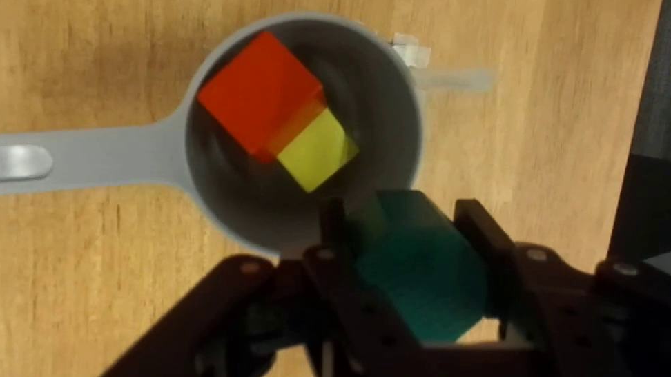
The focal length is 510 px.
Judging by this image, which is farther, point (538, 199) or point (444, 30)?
point (538, 199)

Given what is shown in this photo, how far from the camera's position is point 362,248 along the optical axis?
0.140m

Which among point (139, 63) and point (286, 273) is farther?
point (139, 63)

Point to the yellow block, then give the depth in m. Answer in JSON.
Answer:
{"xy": [316, 153], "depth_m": 0.201}

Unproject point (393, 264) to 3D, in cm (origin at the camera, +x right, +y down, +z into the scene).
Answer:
(1.5, 2.0, 13.7)

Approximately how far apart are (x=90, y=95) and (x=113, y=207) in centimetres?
4.9

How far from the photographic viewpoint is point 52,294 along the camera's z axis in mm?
218

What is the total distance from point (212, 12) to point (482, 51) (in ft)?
0.421

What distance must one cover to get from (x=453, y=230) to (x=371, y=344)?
6.4 centimetres

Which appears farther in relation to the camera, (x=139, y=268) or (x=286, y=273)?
(x=139, y=268)

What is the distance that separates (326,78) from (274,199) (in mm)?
59

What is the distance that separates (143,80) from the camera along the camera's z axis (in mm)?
208

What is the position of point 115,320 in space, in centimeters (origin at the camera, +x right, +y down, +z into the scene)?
(-10.0, 6.0, 22.8)

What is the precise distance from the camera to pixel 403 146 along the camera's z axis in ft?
0.637

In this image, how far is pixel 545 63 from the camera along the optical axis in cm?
25.7

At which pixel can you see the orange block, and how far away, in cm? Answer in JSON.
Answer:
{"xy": [258, 90], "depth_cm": 16.1}

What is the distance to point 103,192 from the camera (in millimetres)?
214

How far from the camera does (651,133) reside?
117.4 centimetres

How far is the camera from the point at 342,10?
224 millimetres

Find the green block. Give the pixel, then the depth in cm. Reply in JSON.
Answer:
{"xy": [425, 284], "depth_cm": 13.7}
